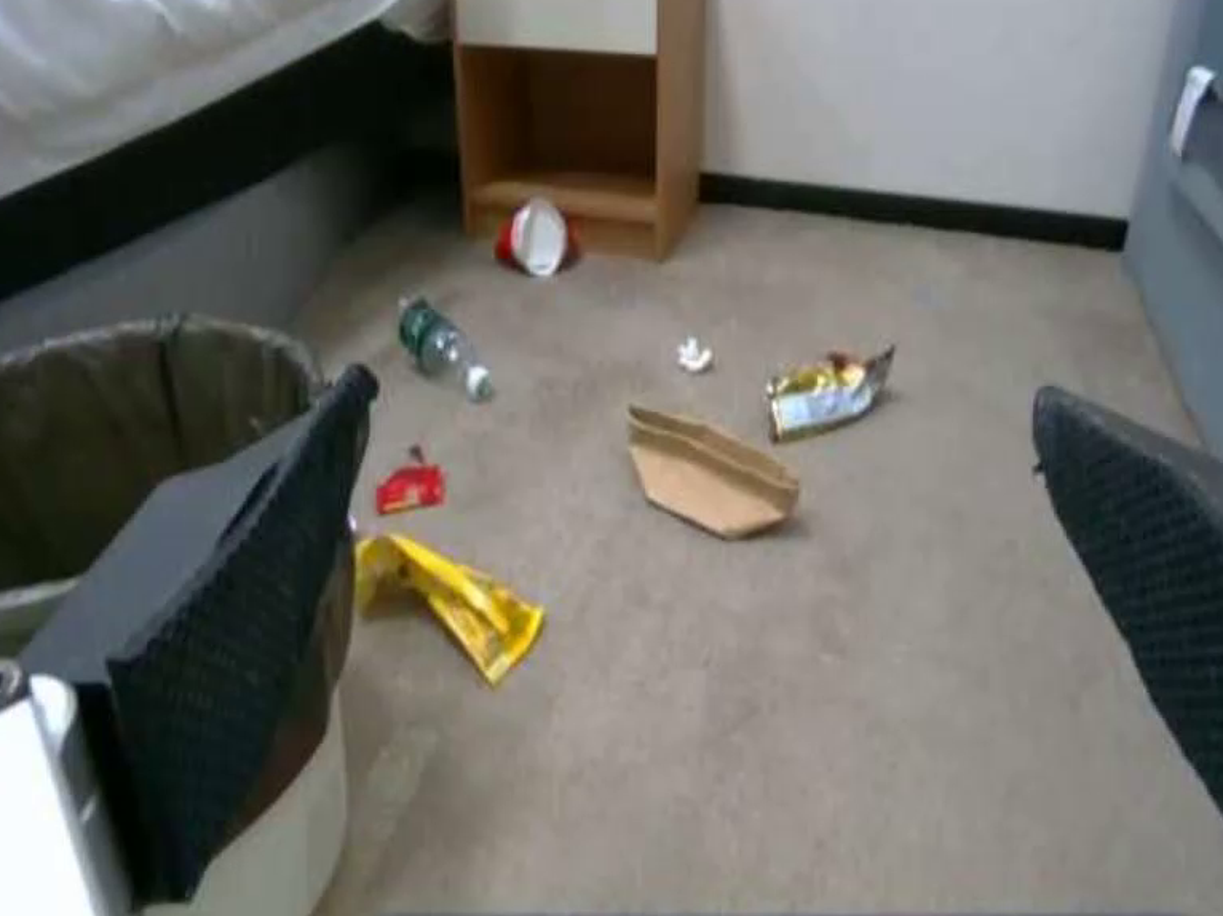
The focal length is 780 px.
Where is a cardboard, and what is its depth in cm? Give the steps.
Position in the image: (701, 474)
Edge pixels: (629, 439), (787, 515)
Size in pixels = sqrt((787 - 629)**2 + (515 - 439)**2) = 175 px
Actual size ~ 19.3 cm
Depth = focal length * actual size / size in pixels = 780 * 19.3 / 175 = 86.0 cm
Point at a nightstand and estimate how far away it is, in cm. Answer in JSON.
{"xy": [578, 7], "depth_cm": 122.4}
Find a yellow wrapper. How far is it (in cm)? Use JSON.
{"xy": [494, 626], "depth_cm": 67.5}
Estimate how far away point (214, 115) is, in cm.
94.5
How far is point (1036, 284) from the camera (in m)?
1.31
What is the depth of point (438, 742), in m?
0.61
